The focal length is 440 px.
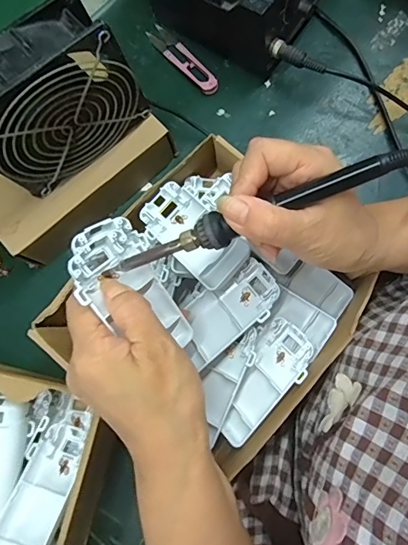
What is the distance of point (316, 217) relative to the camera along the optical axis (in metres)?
0.254

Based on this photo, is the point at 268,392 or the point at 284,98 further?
the point at 284,98

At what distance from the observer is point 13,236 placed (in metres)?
0.384

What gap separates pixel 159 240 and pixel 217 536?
0.201 metres

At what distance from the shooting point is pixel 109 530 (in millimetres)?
393

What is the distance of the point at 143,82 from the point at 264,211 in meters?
0.281

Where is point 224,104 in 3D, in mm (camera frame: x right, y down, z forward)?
(22, -176, 441)

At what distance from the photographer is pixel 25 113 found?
11.65 inches

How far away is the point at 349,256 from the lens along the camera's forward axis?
0.909ft

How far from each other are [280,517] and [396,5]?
53.0 cm

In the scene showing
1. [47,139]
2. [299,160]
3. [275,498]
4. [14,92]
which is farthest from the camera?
[275,498]

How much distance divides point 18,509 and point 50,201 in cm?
23.0

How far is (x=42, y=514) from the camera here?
0.369 meters

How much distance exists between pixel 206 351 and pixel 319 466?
0.367 feet

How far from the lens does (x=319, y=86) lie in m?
0.431

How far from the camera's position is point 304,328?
367 mm

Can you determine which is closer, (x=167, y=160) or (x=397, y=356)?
(x=397, y=356)

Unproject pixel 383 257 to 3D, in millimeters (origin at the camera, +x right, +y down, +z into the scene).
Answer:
(127, -12, 297)

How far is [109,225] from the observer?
1.019 feet

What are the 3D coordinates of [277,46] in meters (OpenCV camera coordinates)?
(0.072, -0.224, 0.403)

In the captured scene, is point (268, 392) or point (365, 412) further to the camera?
point (268, 392)

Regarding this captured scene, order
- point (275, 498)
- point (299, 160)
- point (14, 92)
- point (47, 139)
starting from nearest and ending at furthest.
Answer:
point (299, 160) < point (14, 92) < point (47, 139) < point (275, 498)

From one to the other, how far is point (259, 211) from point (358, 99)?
26.6 centimetres
